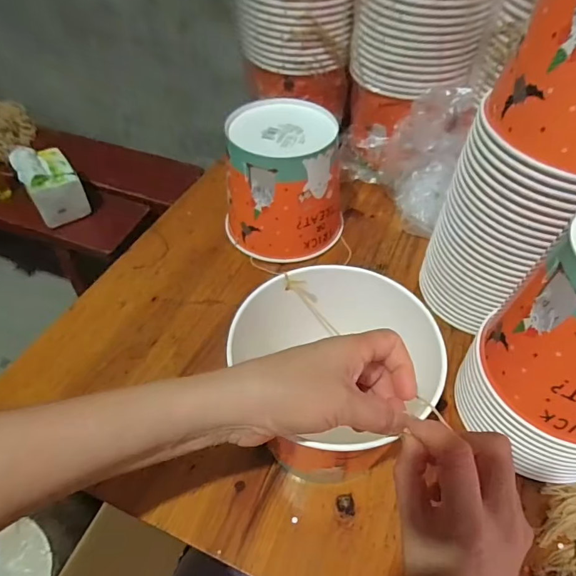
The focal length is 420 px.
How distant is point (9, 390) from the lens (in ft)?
1.475

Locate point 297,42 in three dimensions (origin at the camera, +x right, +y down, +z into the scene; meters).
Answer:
(0.015, -0.301, 0.588)

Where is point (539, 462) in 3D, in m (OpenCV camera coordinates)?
(0.230, 0.160, 0.347)

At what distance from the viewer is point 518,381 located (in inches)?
12.59

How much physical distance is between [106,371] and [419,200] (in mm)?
443

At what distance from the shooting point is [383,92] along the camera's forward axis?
1.917 feet

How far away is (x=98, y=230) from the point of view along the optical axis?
0.958 metres

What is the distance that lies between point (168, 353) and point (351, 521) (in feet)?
0.866

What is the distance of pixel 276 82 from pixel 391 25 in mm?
174

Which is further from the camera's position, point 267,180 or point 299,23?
point 299,23

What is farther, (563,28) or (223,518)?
(223,518)

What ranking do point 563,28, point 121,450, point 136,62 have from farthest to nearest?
point 136,62 → point 563,28 → point 121,450

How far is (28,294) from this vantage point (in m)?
1.642

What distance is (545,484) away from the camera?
0.356 m

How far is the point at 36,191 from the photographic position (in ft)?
2.866

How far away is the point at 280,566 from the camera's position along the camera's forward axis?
0.318m

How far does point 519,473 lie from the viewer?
0.360m

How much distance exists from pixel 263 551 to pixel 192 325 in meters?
0.260

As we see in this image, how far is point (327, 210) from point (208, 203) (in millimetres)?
187

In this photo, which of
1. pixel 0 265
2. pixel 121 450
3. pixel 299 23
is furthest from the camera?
pixel 0 265

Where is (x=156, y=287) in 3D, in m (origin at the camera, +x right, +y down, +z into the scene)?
(-0.162, 0.005, 0.536)

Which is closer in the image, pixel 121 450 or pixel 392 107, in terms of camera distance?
pixel 121 450

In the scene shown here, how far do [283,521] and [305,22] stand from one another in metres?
0.570
